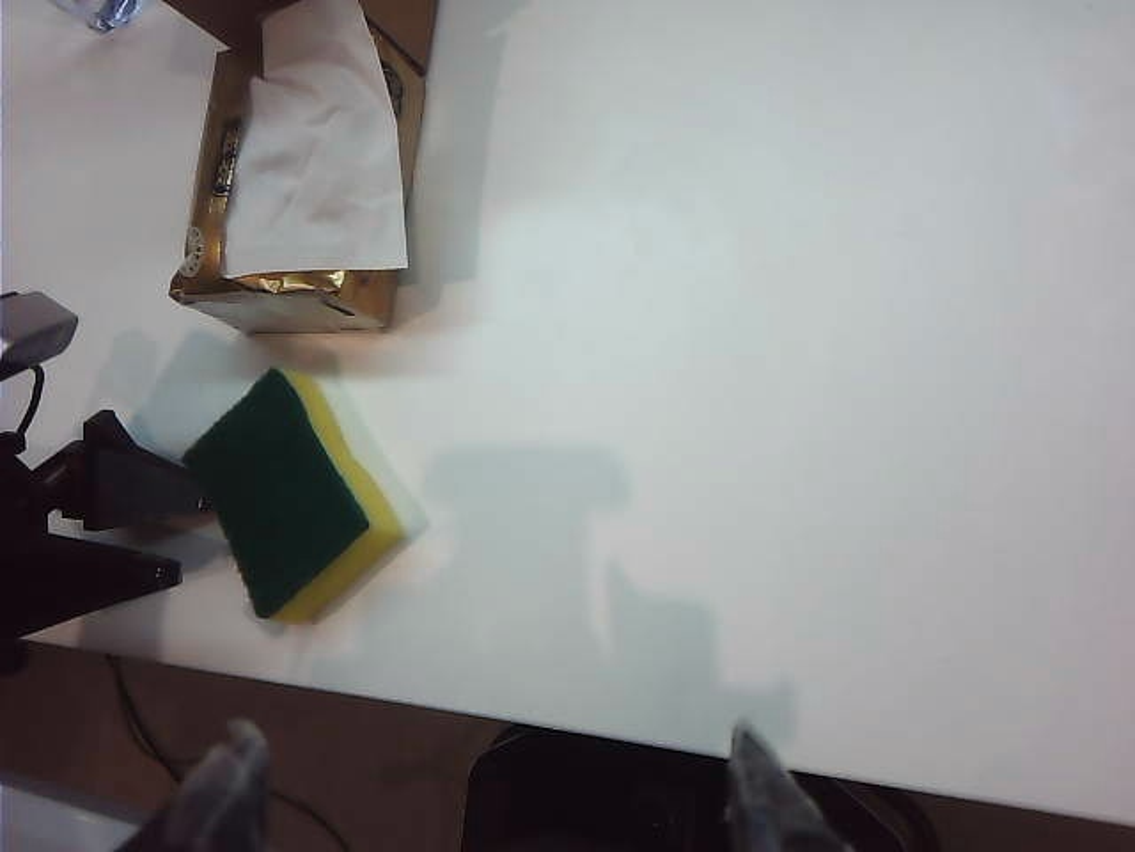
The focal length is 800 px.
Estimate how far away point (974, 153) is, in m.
0.308
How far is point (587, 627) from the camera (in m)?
0.336
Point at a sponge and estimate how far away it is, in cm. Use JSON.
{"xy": [305, 515], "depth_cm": 37.2}
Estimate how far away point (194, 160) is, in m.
0.497
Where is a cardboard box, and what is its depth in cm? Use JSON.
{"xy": [302, 300], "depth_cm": 37.7}
